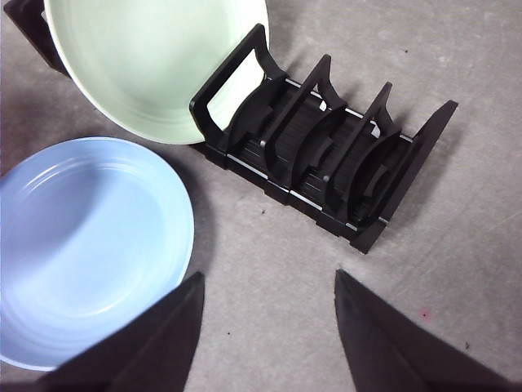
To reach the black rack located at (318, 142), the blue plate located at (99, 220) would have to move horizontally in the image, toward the right.
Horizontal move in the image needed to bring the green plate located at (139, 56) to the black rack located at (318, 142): right.
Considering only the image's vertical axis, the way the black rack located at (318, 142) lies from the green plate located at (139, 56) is down.
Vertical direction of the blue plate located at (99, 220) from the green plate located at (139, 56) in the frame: down
